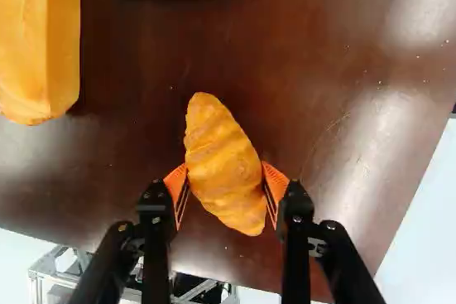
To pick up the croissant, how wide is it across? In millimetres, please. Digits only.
61
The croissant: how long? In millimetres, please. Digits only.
116
